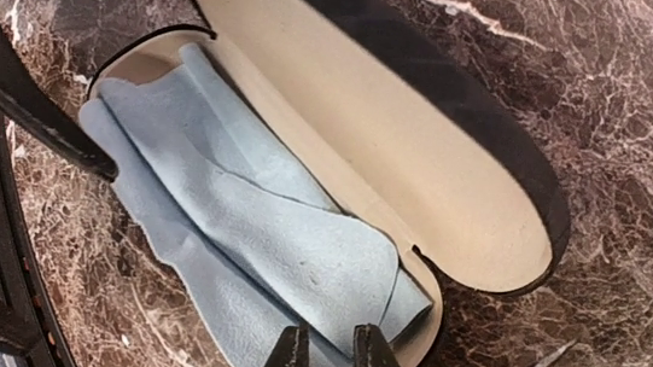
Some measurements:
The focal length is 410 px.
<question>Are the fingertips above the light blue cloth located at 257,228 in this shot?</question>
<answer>No.</answer>
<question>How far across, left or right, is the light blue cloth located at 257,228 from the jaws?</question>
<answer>Best guess: 23 mm to the left.</answer>
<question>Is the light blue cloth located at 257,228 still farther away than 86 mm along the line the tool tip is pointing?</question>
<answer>No.</answer>
